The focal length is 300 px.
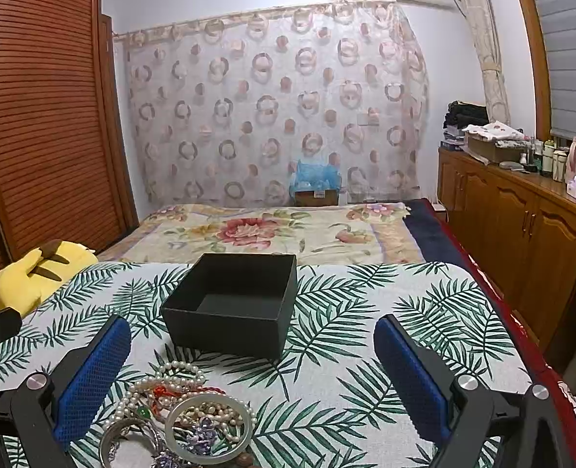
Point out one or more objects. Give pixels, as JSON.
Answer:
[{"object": "pale bangle", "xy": [210, 426]}, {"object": "open black box", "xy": [232, 309]}]

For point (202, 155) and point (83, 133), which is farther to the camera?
point (202, 155)

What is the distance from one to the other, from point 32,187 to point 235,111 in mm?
1564

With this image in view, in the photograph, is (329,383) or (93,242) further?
(93,242)

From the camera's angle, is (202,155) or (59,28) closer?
(59,28)

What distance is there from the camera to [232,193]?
228.1 centimetres

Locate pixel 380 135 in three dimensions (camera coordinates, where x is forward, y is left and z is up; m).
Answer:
(2.040, -0.691, 0.710)

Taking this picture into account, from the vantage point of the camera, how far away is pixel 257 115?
2059 millimetres

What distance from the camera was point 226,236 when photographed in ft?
4.233

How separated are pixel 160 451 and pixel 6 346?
320mm

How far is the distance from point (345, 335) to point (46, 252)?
79.1cm

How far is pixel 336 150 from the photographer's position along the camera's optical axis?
7.015 ft

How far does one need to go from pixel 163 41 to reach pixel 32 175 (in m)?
1.668

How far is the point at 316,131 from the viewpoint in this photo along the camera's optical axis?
209.9 cm

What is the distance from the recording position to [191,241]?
4.135ft

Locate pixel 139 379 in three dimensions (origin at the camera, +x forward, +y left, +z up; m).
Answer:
(0.258, 0.151, -0.153)

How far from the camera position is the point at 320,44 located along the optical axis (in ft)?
6.013

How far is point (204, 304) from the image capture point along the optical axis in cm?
37.8
